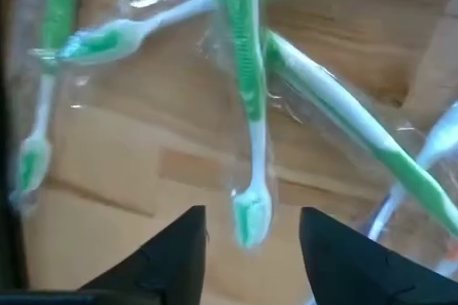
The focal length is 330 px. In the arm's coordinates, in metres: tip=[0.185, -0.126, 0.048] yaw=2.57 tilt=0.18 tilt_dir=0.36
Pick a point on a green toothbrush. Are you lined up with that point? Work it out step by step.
Green toothbrush: at (253, 99)
Spot straight below the gripper: (255, 156)
Gap right in the image ~ -0.002 m
Gap up in the image ~ 0.027 m
Image right, in the arm's axes = (cos(yaw), sin(yaw)) = (cos(2.57), sin(2.57)) = (-0.841, 0.541)
Image up, in the arm's axes = (-sin(yaw), cos(yaw)) = (-0.541, -0.841)
Move = gap right * image right + gap up * image up = -0.002 * (-0.841, 0.541) + 0.027 * (-0.541, -0.841) = (-0.013, -0.024) m
Target = tip + move = (0.185, -0.126) + (-0.013, -0.024) = (0.172, -0.150) m
Distance to move = sqrt((-0.013)**2 + (-0.024)**2) = 0.027 m
Lined up (within 0.02 m)? 0.027 >= 0.02, so no
